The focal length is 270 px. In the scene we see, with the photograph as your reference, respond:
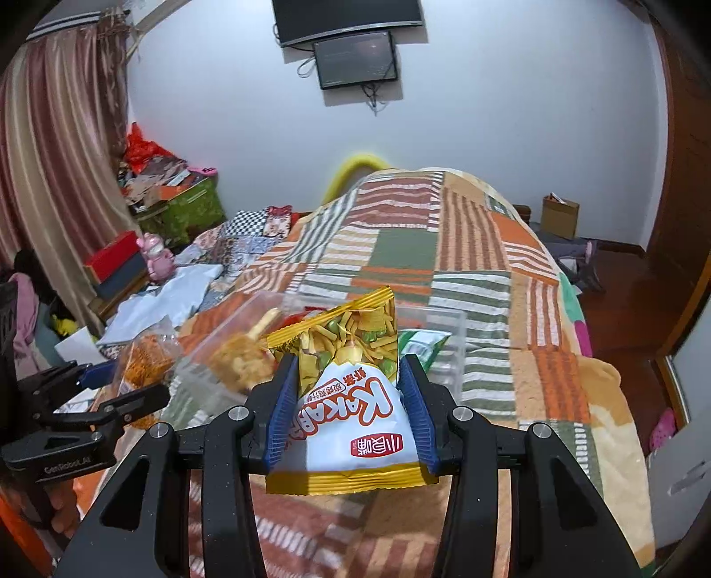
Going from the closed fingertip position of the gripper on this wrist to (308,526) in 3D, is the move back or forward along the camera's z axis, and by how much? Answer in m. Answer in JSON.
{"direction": "forward", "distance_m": 0.030}

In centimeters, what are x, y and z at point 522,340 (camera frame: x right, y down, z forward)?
(24.2, 6.2, 32.2)

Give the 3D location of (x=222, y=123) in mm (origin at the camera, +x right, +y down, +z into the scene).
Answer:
(-785, -1075, 1349)

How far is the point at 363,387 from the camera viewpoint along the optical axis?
3.87 inches

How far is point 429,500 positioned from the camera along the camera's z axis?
17.0cm

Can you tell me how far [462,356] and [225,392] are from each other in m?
0.201

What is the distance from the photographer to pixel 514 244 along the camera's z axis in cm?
43.0

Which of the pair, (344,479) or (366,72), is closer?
(344,479)

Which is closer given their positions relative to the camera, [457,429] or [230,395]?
[457,429]

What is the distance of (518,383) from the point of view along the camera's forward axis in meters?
0.241

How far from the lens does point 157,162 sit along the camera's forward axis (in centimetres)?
147.0

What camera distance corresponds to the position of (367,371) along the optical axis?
10.3 cm

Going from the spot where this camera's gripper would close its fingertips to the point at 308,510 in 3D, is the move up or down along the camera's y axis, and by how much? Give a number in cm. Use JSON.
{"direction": "down", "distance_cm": 13.9}

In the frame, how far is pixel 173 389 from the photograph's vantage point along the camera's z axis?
0.298 meters

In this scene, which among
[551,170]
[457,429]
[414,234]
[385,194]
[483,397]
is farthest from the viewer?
[551,170]

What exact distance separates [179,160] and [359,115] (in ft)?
4.261

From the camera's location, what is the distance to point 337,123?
127.9cm

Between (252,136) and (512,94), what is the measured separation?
4.905 ft

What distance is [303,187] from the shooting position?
1.565m

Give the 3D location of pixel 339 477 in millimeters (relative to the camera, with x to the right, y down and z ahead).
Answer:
(-3, 64, 81)

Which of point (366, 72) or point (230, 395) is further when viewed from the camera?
point (366, 72)

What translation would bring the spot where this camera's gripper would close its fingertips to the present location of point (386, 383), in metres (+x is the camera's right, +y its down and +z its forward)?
(0.014, -0.003, -0.029)

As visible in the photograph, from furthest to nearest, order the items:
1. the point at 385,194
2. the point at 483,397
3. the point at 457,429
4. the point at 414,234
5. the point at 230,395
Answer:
the point at 385,194
the point at 414,234
the point at 483,397
the point at 230,395
the point at 457,429

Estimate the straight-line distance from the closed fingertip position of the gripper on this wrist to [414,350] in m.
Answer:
0.115

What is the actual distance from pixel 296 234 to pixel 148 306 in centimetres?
57.8

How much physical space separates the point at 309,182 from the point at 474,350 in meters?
1.492

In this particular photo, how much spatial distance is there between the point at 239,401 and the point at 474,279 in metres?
0.342
